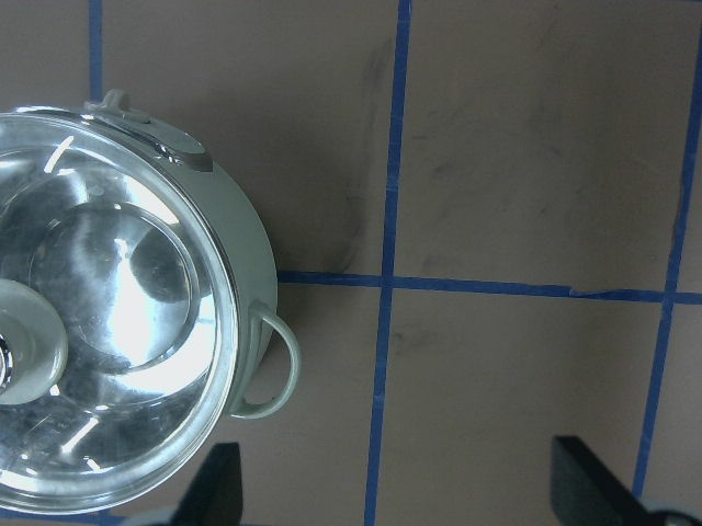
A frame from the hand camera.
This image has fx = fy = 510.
**Report the distance the pot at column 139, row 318 lies ahead of the fingertips along the gripper's heading.**
20.8 centimeters

**How far must the arm move sideways so the gripper is aligned with the pot?**
Left: 16.7 centimeters

